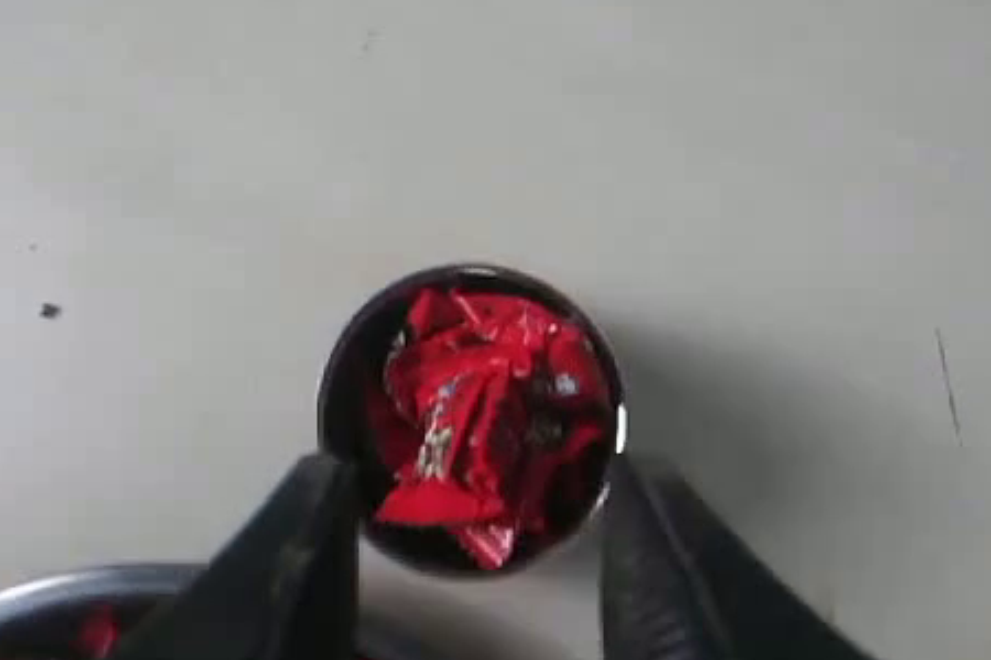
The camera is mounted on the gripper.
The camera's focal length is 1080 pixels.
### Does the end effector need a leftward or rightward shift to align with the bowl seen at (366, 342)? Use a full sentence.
To line up with the bowl seen at (366, 342), the gripper must shift left.

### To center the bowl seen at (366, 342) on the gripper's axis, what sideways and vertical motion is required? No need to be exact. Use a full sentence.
In the gripper's frame, pointing the fingers straight at the bowl seen at (366, 342) calls for a shift of 2 centimetres to the left and 3 centimetres down.

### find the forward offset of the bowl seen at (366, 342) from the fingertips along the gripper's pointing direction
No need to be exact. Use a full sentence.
The along-axis distance from the fingertips to the bowl seen at (366, 342) works out to 11 centimetres.

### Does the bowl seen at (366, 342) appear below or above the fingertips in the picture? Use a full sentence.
The bowl seen at (366, 342) appears above the fingertips in the picture.

